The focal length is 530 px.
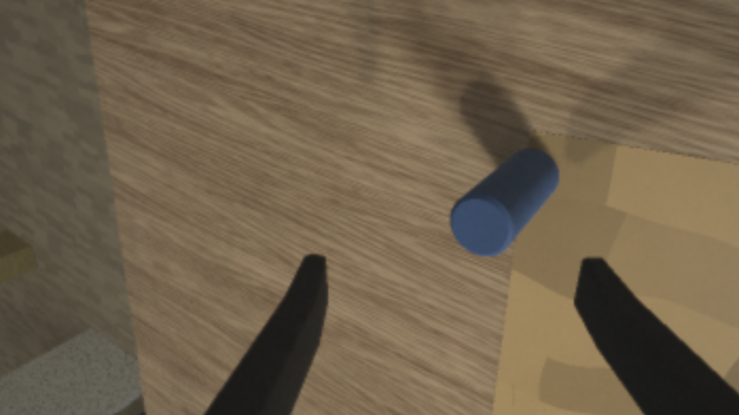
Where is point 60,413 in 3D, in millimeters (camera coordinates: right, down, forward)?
(-1209, 819, 2132)

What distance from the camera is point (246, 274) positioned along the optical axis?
0.329 meters

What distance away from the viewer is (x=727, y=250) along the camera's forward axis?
17.3cm

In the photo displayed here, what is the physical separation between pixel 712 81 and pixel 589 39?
4.0 cm

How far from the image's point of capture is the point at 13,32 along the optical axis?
1970 millimetres

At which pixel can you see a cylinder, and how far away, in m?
(505,202), 0.157 m

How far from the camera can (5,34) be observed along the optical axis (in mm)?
2006

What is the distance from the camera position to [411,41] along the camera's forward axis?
8.35 inches

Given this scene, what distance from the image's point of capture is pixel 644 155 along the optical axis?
0.582 feet

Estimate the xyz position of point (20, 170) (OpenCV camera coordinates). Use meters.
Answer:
(-1.477, -0.153, 2.350)

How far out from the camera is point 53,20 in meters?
1.806

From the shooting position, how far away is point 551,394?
0.234 meters
